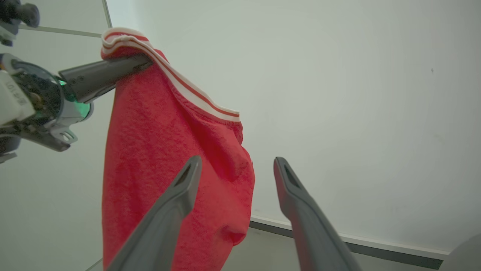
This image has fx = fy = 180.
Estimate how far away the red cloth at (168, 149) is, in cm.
17.1
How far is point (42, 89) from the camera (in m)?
0.123
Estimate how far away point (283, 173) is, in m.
0.094
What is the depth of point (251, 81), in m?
0.636
